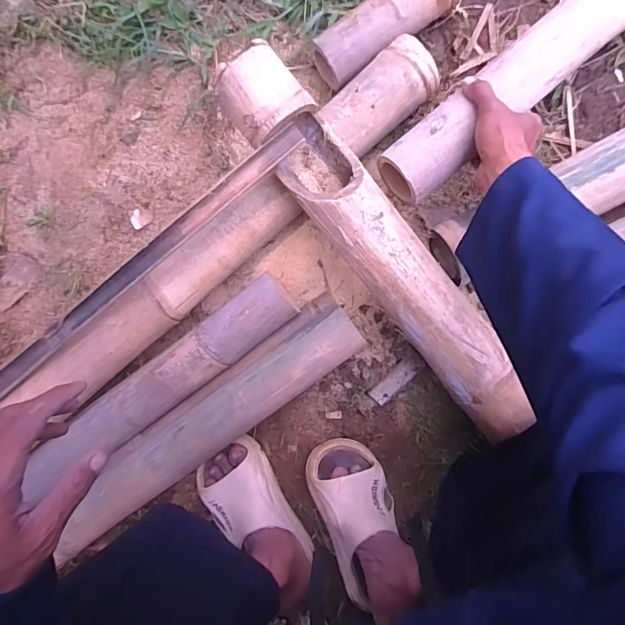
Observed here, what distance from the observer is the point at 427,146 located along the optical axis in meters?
0.503

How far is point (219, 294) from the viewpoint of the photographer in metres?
0.676

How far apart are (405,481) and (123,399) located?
0.442 m

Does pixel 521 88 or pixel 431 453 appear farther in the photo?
pixel 431 453

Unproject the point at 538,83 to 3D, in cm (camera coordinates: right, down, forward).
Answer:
(26.4, -26.8, 50.7)

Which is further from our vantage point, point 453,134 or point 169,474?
point 169,474

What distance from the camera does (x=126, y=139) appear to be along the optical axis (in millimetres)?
673

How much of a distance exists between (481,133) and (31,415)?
1.609ft

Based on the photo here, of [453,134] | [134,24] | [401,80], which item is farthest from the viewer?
[134,24]

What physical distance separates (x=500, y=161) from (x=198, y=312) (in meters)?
0.465

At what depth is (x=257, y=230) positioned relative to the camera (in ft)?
1.962

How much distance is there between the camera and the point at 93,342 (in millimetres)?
587

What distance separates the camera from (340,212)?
0.515 meters

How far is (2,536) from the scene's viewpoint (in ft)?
0.817

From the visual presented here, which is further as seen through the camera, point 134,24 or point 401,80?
point 134,24

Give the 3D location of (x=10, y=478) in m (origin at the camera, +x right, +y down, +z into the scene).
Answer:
(-0.178, 0.098, 0.256)

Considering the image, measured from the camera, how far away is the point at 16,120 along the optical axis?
0.670 meters

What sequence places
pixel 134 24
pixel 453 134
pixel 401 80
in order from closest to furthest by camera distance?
pixel 453 134
pixel 401 80
pixel 134 24

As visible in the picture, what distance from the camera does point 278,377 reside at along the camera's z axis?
589mm

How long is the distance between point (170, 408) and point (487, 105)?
56.7cm

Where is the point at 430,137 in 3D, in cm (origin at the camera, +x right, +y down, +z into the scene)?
(13.7, -20.4, 50.5)

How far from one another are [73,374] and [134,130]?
380mm

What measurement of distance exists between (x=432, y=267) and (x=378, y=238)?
7.6 centimetres
